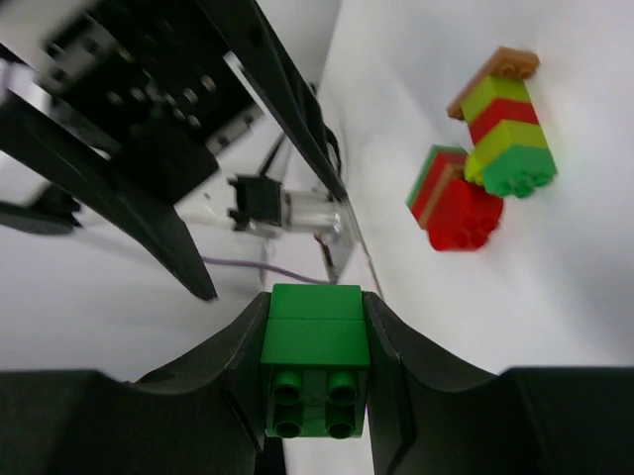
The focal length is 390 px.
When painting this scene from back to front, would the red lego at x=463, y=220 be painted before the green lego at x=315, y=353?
Yes.
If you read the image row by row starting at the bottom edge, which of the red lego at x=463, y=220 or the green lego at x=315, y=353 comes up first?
The green lego.
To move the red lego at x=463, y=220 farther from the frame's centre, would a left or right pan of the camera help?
Left.
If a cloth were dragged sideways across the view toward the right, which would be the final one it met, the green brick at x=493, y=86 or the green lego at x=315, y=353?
The green brick.
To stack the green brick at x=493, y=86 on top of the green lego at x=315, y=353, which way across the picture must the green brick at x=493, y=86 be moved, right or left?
Left.
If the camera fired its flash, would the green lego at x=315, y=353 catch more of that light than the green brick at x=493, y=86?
Yes.
